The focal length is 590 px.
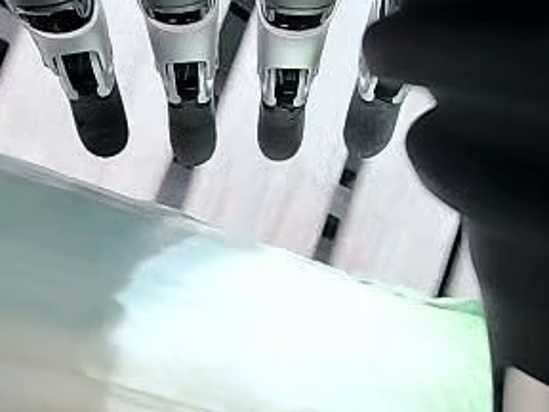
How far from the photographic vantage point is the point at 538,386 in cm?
6.0

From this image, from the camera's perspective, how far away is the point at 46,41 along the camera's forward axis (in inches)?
4.91

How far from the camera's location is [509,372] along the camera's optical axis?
6.3 centimetres

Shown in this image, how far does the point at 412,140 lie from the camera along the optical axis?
62mm

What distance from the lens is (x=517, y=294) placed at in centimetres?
5.8

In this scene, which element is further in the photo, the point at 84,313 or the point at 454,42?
the point at 84,313

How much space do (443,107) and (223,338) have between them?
0.305 feet

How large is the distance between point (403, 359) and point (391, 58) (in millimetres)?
120

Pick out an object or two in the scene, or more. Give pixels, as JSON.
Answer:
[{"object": "pale napa cabbage", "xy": [90, 346]}]

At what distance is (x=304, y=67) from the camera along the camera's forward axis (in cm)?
15.3

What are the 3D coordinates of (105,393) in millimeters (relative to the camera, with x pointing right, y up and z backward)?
(-36, -40, -121)

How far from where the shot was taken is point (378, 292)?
0.558 feet

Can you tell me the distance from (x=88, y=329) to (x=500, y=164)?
94 millimetres

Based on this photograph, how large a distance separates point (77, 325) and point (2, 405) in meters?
0.021

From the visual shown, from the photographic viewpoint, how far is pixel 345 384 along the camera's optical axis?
15.1 centimetres

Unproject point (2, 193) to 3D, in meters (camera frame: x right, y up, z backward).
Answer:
(-0.056, 0.002, -0.120)
